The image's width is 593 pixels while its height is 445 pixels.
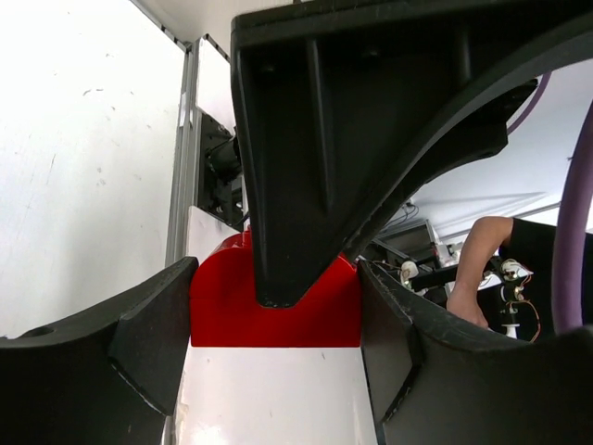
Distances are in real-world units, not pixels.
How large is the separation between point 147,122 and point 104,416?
513mm

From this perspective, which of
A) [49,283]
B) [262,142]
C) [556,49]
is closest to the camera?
[556,49]

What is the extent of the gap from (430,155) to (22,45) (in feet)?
1.47

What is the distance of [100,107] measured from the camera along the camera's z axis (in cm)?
45.6

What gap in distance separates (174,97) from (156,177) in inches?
6.80

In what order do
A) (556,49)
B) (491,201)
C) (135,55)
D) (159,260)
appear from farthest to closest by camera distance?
(491,201) > (135,55) > (159,260) > (556,49)

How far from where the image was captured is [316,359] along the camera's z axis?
0.72m

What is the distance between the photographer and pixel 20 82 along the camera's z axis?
0.38 meters

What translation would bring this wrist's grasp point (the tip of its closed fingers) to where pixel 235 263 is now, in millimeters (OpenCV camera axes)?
(-14, -3, -18)

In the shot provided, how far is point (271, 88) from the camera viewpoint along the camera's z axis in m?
0.11

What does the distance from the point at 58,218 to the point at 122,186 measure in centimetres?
9.6

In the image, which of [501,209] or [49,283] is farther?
[501,209]

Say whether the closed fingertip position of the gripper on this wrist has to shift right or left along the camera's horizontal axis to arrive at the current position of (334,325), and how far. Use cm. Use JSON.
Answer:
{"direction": "right", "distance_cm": 2.2}

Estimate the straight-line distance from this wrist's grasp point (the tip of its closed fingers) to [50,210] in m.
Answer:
0.32

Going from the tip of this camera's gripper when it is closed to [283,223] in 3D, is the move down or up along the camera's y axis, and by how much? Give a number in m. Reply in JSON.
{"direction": "up", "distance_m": 0.017}

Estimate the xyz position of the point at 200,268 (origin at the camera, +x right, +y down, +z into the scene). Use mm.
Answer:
(-32, 15, 132)

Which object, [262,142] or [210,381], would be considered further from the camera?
[210,381]

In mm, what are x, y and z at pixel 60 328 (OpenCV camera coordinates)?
(-49, 22, 77)

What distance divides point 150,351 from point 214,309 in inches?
1.46

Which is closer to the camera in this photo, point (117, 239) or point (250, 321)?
point (250, 321)

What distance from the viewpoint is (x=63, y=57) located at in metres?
0.43

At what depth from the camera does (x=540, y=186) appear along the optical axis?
8.173 feet

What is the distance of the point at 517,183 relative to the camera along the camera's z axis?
2473mm

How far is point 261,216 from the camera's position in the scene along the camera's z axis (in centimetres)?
11.1

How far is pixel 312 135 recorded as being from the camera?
10.6 centimetres

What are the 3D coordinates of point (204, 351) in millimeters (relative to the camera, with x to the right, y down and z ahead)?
(-111, 163, 471)
